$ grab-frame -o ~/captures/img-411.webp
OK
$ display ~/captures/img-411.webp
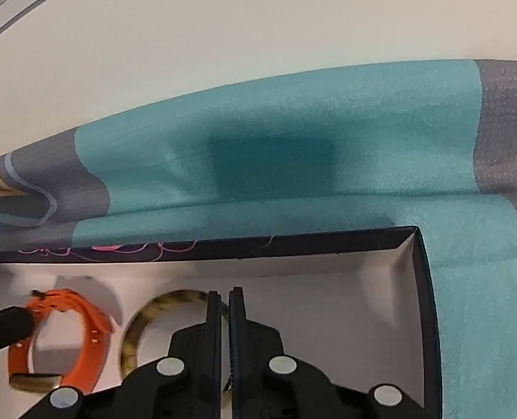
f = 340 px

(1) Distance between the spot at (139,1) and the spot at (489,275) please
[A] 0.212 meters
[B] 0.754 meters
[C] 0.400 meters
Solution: [A] 0.212 meters
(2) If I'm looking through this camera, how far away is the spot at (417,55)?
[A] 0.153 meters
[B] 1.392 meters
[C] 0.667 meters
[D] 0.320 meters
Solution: [A] 0.153 meters
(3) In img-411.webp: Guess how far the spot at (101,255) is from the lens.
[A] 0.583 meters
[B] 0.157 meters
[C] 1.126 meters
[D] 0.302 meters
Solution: [B] 0.157 meters
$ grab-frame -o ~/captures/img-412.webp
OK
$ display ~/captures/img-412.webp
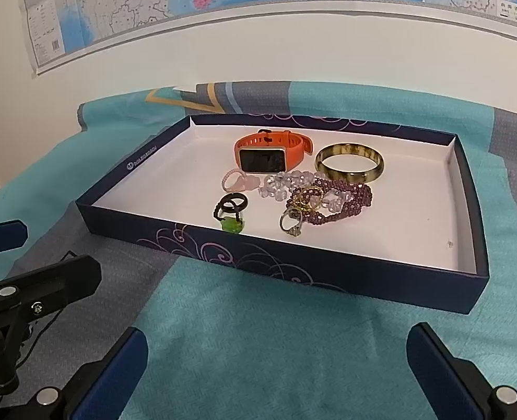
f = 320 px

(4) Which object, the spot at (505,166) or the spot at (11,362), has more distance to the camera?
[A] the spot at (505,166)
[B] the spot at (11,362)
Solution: [A] the spot at (505,166)
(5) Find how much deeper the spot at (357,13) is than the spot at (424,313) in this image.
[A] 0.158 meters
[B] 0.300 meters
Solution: [A] 0.158 meters
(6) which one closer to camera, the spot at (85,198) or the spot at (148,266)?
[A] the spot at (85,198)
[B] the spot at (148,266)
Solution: [B] the spot at (148,266)
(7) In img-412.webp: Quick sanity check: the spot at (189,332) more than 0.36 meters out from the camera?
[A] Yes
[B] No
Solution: [B] No
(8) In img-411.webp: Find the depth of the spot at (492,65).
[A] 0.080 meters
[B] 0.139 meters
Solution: [B] 0.139 meters
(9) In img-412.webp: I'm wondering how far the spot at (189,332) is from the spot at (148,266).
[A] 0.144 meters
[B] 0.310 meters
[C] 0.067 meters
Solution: [C] 0.067 meters
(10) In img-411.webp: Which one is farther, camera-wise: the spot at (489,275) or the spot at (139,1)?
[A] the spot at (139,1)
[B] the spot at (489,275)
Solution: [A] the spot at (139,1)
